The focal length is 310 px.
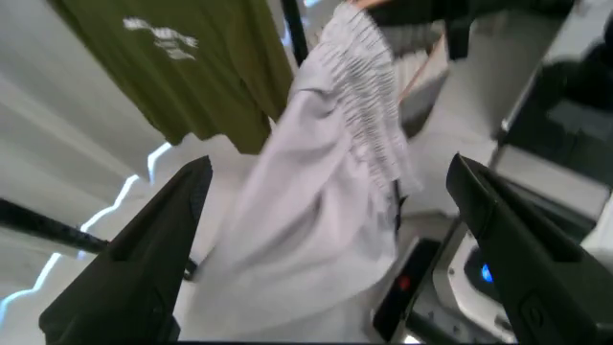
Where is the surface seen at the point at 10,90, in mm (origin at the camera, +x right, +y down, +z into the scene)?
(-893, -255, 925)

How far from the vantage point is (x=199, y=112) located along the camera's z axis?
76.2 cm

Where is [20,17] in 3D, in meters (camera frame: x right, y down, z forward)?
(-0.817, -0.451, 0.879)

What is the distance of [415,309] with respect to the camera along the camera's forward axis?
0.415m

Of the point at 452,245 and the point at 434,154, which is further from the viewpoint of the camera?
the point at 434,154

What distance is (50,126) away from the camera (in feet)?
3.473

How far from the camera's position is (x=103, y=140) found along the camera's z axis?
1.224m

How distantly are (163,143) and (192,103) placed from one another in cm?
87.6

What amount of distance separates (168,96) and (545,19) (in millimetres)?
1728

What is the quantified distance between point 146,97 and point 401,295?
79.1cm

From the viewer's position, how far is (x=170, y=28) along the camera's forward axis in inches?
21.33

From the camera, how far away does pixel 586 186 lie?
41.2cm

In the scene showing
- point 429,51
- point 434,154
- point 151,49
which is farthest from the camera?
point 434,154

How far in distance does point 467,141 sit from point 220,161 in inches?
41.75

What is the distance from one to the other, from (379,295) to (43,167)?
1227 millimetres

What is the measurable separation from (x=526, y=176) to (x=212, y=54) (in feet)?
1.826

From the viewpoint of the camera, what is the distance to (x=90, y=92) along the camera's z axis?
1124 millimetres

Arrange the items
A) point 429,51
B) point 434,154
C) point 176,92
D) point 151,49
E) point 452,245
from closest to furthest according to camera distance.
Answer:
point 452,245
point 151,49
point 176,92
point 429,51
point 434,154

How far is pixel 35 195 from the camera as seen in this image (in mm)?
1138

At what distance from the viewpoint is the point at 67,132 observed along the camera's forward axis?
1109 mm

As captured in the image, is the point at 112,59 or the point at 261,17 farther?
the point at 112,59

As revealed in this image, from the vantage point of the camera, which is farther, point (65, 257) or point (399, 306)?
point (65, 257)

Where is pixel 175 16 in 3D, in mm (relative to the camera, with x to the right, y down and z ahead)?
(-218, -266, 518)
